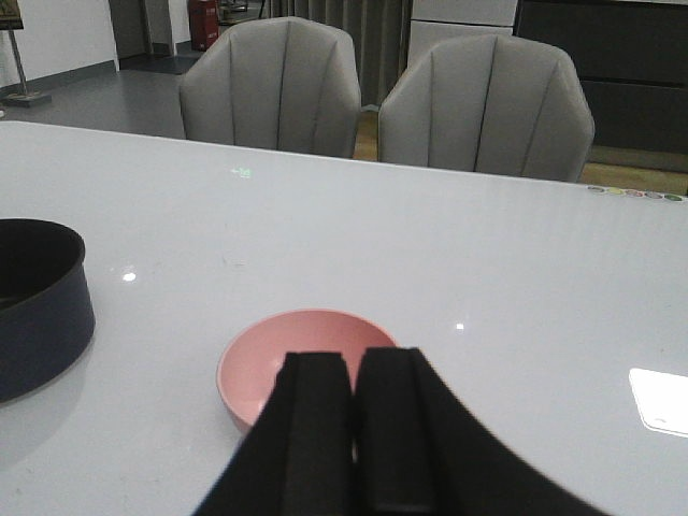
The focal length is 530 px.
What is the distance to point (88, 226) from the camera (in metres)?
0.681

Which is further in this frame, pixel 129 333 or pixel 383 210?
pixel 383 210

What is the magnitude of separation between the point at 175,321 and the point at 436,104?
91.2 cm

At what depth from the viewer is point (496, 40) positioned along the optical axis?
1.221 m

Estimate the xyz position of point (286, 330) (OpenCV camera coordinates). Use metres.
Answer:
(-0.045, 0.070, 0.435)

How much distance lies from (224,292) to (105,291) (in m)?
0.120

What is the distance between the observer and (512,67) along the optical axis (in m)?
1.195

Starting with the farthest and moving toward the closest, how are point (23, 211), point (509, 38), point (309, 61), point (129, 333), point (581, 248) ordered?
point (309, 61), point (509, 38), point (23, 211), point (581, 248), point (129, 333)

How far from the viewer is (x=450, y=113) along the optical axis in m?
1.240

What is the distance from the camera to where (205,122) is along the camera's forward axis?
52.45 inches

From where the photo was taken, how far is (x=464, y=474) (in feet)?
0.240

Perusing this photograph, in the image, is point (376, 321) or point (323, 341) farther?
point (376, 321)

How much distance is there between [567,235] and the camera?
690 millimetres

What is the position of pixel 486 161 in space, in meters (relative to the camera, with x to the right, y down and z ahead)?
(0.344, -0.198, 1.259)

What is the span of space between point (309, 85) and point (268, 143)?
19.0 cm

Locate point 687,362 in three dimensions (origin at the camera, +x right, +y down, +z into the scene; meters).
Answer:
(0.312, 0.106, 0.481)

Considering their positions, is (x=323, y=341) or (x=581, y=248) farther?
(x=581, y=248)

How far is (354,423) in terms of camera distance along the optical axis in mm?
99

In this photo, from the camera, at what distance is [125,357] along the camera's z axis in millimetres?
464

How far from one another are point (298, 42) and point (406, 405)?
4.419 ft

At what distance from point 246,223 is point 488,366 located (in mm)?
372

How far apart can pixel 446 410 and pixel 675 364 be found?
1.597 feet

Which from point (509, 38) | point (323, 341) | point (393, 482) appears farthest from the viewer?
point (509, 38)
